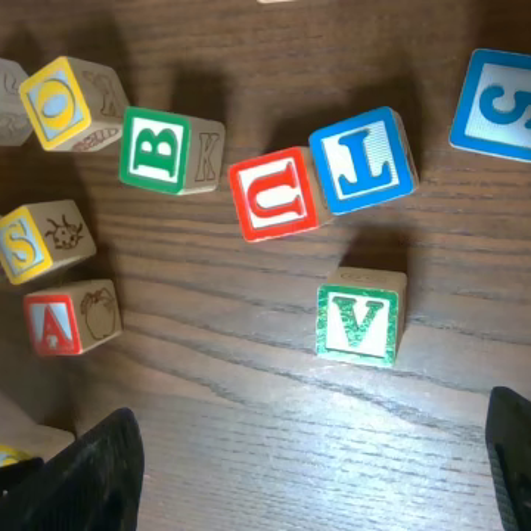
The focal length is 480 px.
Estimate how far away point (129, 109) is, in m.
0.19
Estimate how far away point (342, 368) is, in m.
0.21
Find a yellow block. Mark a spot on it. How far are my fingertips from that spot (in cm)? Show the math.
Where the fingertips would meet: at (297, 439), depth ≈ 9.5 cm
Yellow block: at (16, 241), depth ≈ 21.8 cm
Forward = object depth - fingertip depth = 21.8 - 9.5 = 12.3 cm
Right of the fingertips ≈ -12.9 cm
Down from the fingertips ≈ -4.5 cm
Total distance = sqrt(forward^2 + right^2 + down^2) = sqrt(12.3^2 + (-12.9)^2 + (-4.5)^2) = 18.4 cm
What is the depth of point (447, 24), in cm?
17.3
